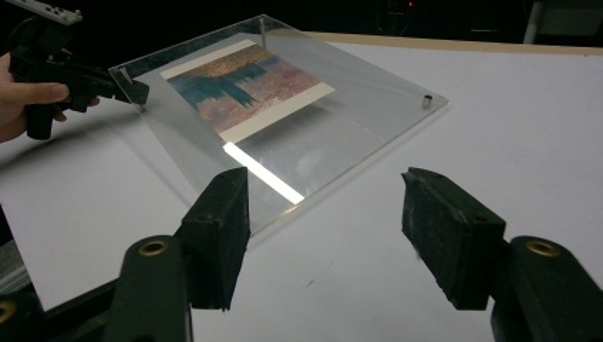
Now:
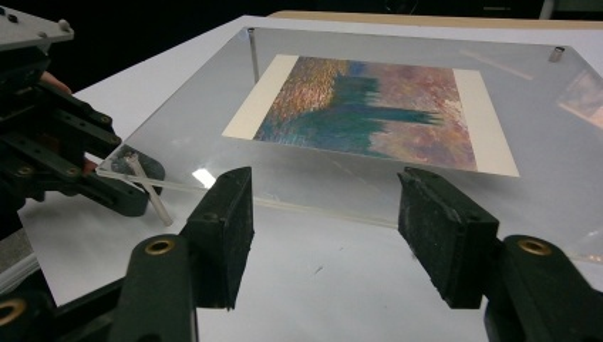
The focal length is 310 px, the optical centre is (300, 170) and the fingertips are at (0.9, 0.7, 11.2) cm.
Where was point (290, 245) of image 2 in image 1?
[282, 259]
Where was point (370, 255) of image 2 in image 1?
[361, 269]
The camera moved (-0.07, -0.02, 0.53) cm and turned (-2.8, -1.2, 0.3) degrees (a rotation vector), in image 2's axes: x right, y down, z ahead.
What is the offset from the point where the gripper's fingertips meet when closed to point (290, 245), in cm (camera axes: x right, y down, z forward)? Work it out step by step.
Match in image 1: (282, 259)
Lens distortion: small
Corrected for the turn = (282, 259) rotated by (2.8, 1.2, -0.3) degrees = (289, 243)
Disparity in y = 243 - 245 = -2 px, too small to triangulate
Estimated depth ~ 19.9 cm
Right of the camera = (x - centre x) * depth / focal length = (290 - 300) * 19.9 / 310 = -0.6 cm
Down from the camera = (y - centre y) * depth / focal length = (245 - 170) * 19.9 / 310 = 4.8 cm
Offset = (right, down, depth) - fingertips = (-0.6, 4.8, 19.9) - (0.9, 0.7, 11.2) = (-1.5, 4.1, 8.7) cm
Would the fingertips close on that exact spot? no
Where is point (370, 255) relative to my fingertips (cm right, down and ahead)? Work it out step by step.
Match in image 1: (361, 269)
Lens distortion: small
Corrected for the turn = (361, 269) rotated by (2.8, 1.2, -0.3) degrees = (367, 253)
Disparity in x = 367 - 370 = -3 px, too small to triangulate
Estimated depth ~ 18.2 cm
Right of the camera = (x - centre x) * depth / focal length = (370 - 300) * 18.2 / 310 = 4.1 cm
Down from the camera = (y - centre y) * depth / focal length = (255 - 170) * 18.2 / 310 = 5.0 cm
Offset = (right, down, depth) - fingertips = (4.1, 5.0, 18.2) - (0.9, 0.7, 11.2) = (3.2, 4.3, 7.0) cm
Would the fingertips close on that exact spot? no
